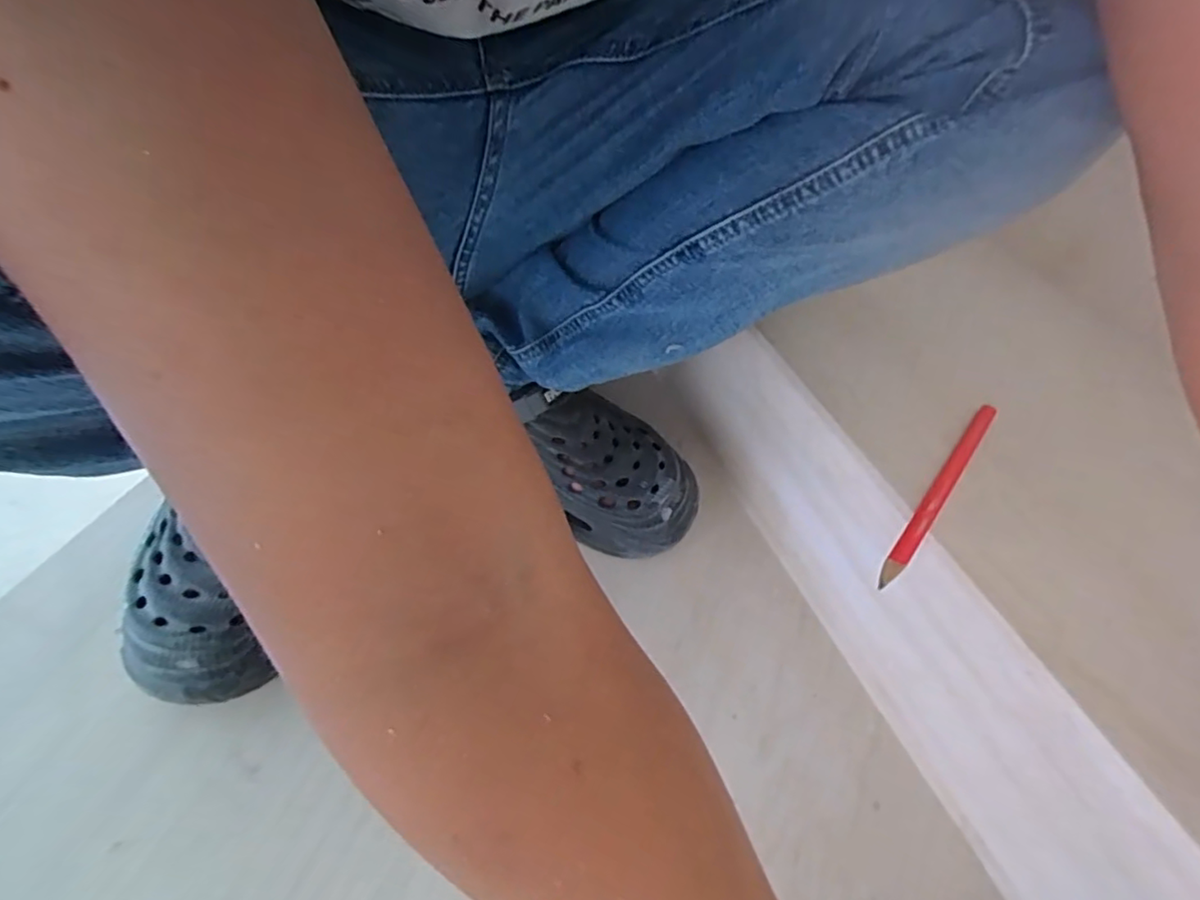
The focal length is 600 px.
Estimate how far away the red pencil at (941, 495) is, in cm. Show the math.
Opposite edges: (991, 406), (879, 590)
Physical size across the line of sight ≈ 12.6 cm
Apparent size = √((991 − 879)² + (590 − 406)²) = 215 px
Distance from the camera = focal length × physical size / apparent size = 600 × 12.6 / 215 = 35.2 cm
